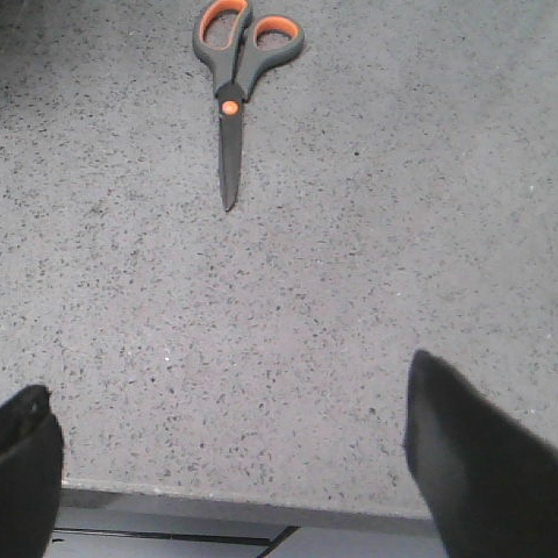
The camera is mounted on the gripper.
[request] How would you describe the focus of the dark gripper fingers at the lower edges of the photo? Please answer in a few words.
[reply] Blurry and out of focus.
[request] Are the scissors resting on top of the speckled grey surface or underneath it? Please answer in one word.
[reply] On
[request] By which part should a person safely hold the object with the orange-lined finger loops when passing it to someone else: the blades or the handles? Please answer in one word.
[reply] Blades
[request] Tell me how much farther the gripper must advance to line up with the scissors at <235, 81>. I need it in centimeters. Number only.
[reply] 30.3
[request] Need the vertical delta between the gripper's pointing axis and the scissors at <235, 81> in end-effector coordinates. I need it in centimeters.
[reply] 5.1 up
